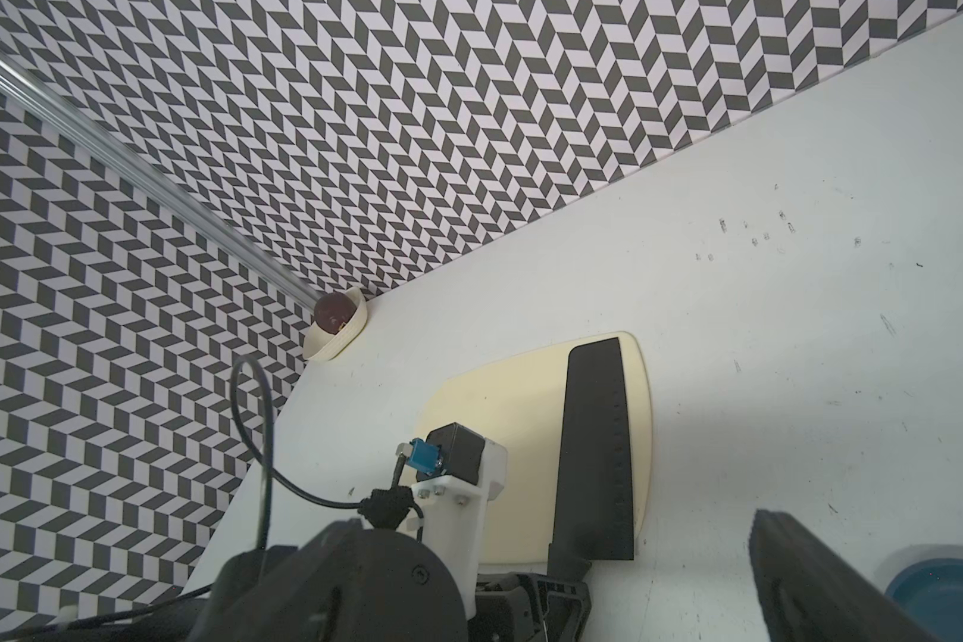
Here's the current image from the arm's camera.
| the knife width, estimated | 58 mm |
